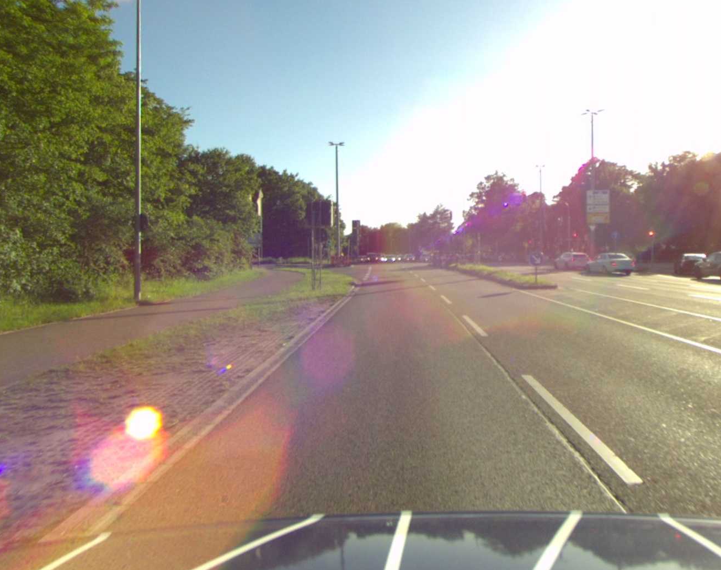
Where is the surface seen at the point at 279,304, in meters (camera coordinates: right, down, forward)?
(-2.49, 0.61, 16.51)

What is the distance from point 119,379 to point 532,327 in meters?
7.52

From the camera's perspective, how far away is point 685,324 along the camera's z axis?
985cm

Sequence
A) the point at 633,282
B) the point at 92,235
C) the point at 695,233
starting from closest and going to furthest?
the point at 92,235
the point at 633,282
the point at 695,233

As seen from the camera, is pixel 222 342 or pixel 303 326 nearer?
pixel 222 342

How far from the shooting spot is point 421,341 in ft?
30.9

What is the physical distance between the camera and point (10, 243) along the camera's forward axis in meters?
12.2

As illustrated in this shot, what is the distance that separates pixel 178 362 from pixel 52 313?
618cm

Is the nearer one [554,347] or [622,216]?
[554,347]

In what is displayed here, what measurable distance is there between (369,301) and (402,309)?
9.66 feet

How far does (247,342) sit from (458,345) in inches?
167

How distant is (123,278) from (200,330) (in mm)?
8670

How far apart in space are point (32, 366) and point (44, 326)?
3.73 metres

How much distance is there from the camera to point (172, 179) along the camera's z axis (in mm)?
26951

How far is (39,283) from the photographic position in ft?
52.1

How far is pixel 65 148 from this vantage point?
56.8 ft

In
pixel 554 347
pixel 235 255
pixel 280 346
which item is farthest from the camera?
pixel 235 255

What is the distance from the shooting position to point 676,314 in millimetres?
11341

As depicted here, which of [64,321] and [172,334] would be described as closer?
[172,334]

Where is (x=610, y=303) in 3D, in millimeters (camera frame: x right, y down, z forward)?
(7294, 529, 13907)

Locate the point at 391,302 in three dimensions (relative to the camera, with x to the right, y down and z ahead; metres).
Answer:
(1.12, 0.57, 16.66)

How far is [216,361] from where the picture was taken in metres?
8.67

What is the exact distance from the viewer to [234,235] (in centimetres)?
2801
